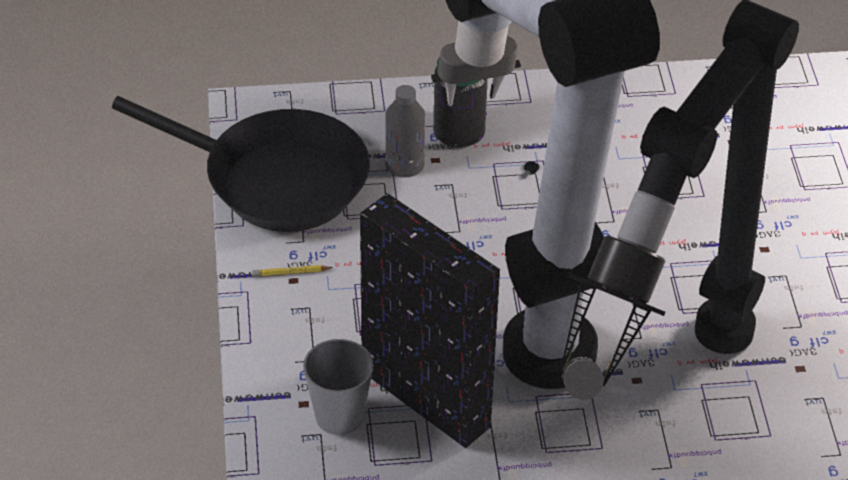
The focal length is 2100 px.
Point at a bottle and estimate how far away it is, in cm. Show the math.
Pixel: (583, 378)
Edges: (573, 359), (592, 397)
Apparent span = √((592 - 573)² + (397 - 359)²) = 42 px
True span ≈ 4.9 cm
Depth = focal length · true span / apparent span = 2100 · 4.9 / 42 = 245.0 cm
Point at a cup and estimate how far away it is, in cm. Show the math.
Pixel: (338, 384)
Edges: (338, 339), (338, 434)
Apparent span = 434 - 339 = 95 px
True span ≈ 12.6 cm
Depth = focal length · true span / apparent span = 2100 · 12.6 / 95 = 278.5 cm
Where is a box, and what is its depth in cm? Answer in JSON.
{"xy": [428, 318], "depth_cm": 266.1}
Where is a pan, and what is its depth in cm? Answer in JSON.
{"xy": [277, 164], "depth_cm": 313.9}
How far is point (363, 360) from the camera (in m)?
2.764
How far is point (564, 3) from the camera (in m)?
2.376
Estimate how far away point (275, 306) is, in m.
2.946
